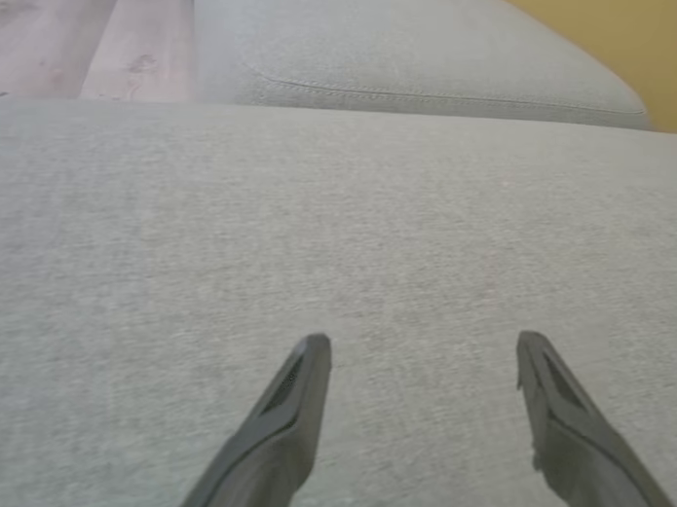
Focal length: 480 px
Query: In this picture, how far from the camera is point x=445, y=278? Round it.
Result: About 18cm
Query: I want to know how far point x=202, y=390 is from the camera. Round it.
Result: About 14cm
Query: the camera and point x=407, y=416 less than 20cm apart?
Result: Yes
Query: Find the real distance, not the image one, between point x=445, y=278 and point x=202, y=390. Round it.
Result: About 10cm
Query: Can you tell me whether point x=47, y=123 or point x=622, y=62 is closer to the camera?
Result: Point x=47, y=123
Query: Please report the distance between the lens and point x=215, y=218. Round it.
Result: About 20cm
